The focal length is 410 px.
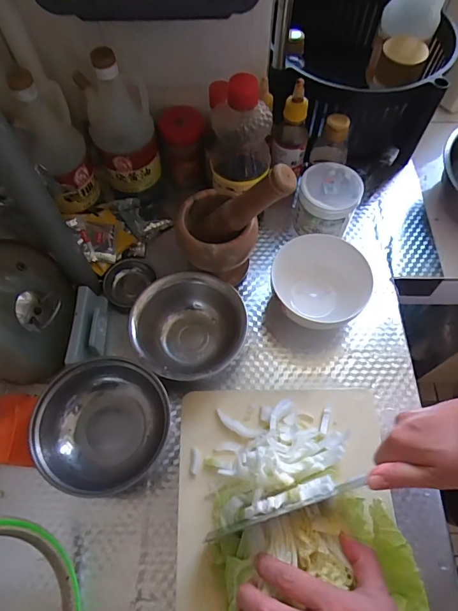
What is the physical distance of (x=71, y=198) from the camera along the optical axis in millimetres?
570

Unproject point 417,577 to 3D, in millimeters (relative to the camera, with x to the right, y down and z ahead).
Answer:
(181, 261, 390)

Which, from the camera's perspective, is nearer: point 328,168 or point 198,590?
point 198,590

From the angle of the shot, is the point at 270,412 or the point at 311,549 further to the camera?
the point at 270,412

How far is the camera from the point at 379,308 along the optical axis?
56.5cm

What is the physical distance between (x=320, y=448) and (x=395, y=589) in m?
0.15

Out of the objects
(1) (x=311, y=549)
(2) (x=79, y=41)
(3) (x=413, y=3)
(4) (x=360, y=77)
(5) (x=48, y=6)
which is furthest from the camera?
(4) (x=360, y=77)

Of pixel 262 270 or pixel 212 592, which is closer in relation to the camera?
pixel 212 592

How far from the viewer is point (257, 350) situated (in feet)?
1.76

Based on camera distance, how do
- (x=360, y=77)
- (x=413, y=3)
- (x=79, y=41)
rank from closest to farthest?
1. (x=79, y=41)
2. (x=413, y=3)
3. (x=360, y=77)

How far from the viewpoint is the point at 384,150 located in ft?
2.21

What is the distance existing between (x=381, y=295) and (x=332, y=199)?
0.15 meters

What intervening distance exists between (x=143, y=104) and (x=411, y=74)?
15.39 inches

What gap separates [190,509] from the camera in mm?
453

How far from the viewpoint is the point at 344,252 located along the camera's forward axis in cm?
53.9

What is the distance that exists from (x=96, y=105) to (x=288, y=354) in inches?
15.86

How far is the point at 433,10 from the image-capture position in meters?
0.61

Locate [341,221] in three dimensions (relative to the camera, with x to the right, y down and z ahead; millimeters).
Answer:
(155, -115, 559)

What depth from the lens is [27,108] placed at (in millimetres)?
475

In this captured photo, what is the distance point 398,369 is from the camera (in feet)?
1.71

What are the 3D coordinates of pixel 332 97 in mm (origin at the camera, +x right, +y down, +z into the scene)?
(146, -293, 574)

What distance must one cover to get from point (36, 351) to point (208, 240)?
24.1 centimetres

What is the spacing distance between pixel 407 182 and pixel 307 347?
1.136 ft
